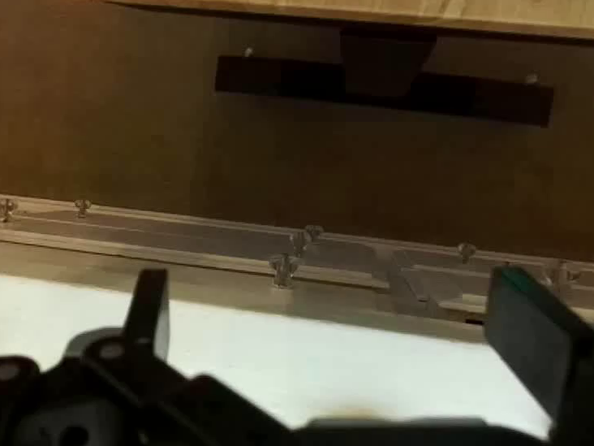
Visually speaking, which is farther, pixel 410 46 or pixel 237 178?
pixel 237 178

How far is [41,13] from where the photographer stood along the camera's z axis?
1223 millimetres

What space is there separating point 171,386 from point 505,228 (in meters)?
1.174

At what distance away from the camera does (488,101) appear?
3.649ft

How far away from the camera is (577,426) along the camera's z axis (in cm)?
9.3

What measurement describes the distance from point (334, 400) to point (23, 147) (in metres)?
1.095

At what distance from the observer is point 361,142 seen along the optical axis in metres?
1.198

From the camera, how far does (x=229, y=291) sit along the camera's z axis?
460 mm

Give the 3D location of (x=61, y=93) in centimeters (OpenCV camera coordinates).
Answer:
(-51.3, -28.2, 123.9)

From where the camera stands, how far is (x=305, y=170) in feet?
3.984

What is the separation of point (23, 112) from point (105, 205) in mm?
280

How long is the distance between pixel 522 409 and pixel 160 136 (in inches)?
38.53

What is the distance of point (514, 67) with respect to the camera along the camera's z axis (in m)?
1.158

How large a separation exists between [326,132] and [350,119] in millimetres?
51

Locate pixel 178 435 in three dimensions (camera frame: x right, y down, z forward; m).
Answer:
(-0.017, 0.031, 0.087)

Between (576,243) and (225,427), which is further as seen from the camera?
(576,243)

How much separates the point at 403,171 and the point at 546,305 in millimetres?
1071

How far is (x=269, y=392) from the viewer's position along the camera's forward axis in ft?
1.392

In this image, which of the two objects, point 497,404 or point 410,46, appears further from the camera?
point 410,46

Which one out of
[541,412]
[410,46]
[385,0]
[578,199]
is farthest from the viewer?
[578,199]

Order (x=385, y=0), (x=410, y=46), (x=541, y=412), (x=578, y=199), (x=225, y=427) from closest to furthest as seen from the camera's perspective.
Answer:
(x=225, y=427) → (x=541, y=412) → (x=385, y=0) → (x=410, y=46) → (x=578, y=199)

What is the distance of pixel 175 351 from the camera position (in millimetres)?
428

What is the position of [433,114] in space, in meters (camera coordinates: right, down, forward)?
(0.257, -0.207, 1.180)
